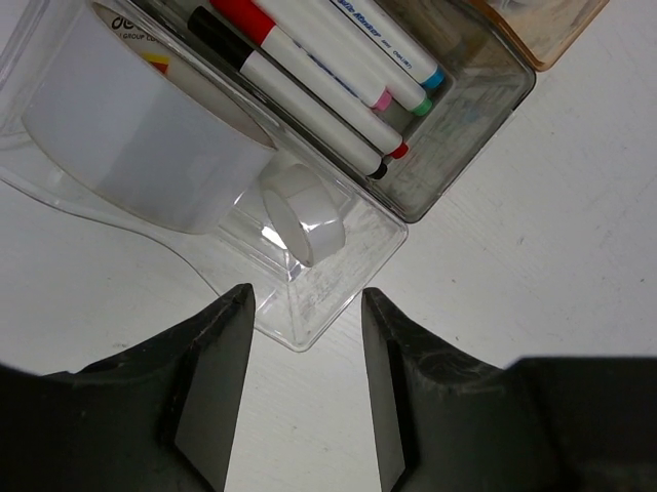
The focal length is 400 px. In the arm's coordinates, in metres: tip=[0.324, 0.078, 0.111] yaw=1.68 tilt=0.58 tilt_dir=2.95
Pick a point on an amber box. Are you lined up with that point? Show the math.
Amber box: pixel (549, 31)
Where the gripper would land: (282, 226)
Error right in the picture ≈ 0.102 m
Error up in the picture ≈ 0.095 m
Picture right, in the arm's axes = (cos(yaw), sin(yaw)) = (cos(1.68), sin(1.68)) = (-0.109, 0.994)
Picture up, in the arm's axes = (-sin(yaw), cos(yaw)) = (-0.994, -0.109)
Move = error right * picture right + error up * picture up = 0.102 * (-0.109, 0.994) + 0.095 * (-0.994, -0.109) = (-0.106, 0.091) m
New position = tip + move = (0.324, 0.078) + (-0.106, 0.091) = (0.218, 0.169) m
Length of the move = sqrt((-0.106)^2 + 0.091^2) = 0.140 m
Lined up (within 0.02 m)? 0.140 >= 0.02, so no
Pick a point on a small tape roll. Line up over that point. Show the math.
Small tape roll: pixel (303, 210)
Where the gripper would land: (282, 226)
Error right in the picture ≈ 0.005 m
Error up in the picture ≈ 0.022 m
Picture right, in the arm's axes = (cos(yaw), sin(yaw)) = (cos(1.68), sin(1.68)) = (-0.109, 0.994)
Picture up, in the arm's axes = (-sin(yaw), cos(yaw)) = (-0.994, -0.109)
Move = error right * picture right + error up * picture up = 0.005 * (-0.109, 0.994) + 0.022 * (-0.994, -0.109) = (-0.022, 0.003) m
New position = tip + move = (0.324, 0.078) + (-0.022, 0.003) = (0.302, 0.081) m
Length of the move = sqrt((-0.022)^2 + 0.003^2) = 0.022 m
Lined up to begin with (within 0.02 m)? 0.022 >= 0.02, so no
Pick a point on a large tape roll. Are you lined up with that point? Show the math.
Large tape roll: pixel (144, 133)
Where the gripper would land: (282, 226)
Error right in the picture ≈ -0.051 m
Error up in the picture ≈ 0.058 m
Picture right, in the arm's axes = (cos(yaw), sin(yaw)) = (cos(1.68), sin(1.68)) = (-0.109, 0.994)
Picture up, in the arm's axes = (-sin(yaw), cos(yaw)) = (-0.994, -0.109)
Move = error right * picture right + error up * picture up = -0.051 * (-0.109, 0.994) + 0.058 * (-0.994, -0.109) = (-0.052, -0.057) m
New position = tip + move = (0.324, 0.078) + (-0.052, -0.057) = (0.272, 0.021) m
Length of the move = sqrt((-0.052)^2 + (-0.057)^2) = 0.077 m
Lined up (within 0.02 m)? 0.077 >= 0.02, so no
